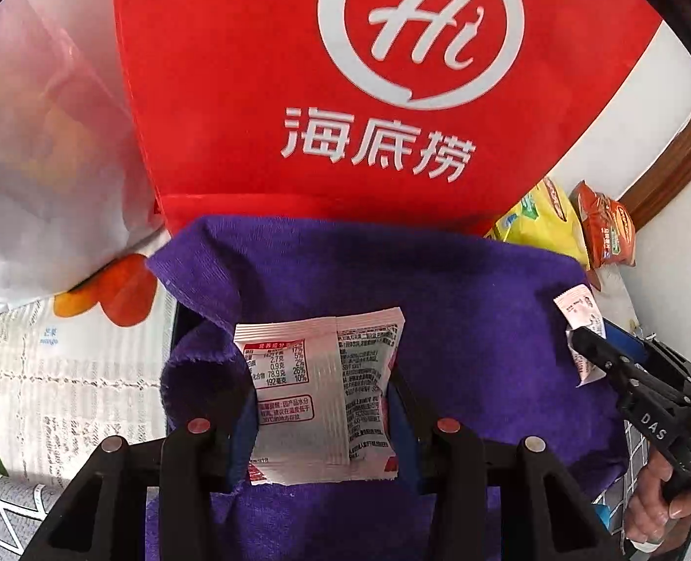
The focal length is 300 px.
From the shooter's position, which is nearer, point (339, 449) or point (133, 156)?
point (339, 449)

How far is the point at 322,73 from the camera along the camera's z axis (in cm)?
9.6

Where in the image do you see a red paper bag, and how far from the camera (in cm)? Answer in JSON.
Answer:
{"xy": [367, 97], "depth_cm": 10.8}

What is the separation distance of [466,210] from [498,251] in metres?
0.050

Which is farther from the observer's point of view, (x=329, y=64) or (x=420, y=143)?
(x=420, y=143)

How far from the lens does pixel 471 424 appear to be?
0.527 ft

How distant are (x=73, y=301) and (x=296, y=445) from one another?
0.543 ft

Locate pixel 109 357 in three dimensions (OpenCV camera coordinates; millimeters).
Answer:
(-133, 43, 129)

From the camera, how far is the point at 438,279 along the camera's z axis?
20.3cm

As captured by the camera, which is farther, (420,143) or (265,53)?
(420,143)

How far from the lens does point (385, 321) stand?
10.4 centimetres

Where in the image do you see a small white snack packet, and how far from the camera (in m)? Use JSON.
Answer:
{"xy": [318, 382], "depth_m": 0.101}

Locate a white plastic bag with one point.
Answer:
[18,146]

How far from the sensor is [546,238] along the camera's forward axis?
231 millimetres

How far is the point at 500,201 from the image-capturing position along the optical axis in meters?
0.172

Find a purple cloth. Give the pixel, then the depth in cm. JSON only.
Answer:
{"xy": [426, 294], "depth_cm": 19.6}

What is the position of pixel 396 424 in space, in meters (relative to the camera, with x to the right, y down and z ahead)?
(0.017, 0.045, 0.087)

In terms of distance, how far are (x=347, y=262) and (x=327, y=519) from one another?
0.145 m

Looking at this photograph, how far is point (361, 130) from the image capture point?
12.3cm

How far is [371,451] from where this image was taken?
4.14 inches

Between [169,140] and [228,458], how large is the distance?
0.125 meters
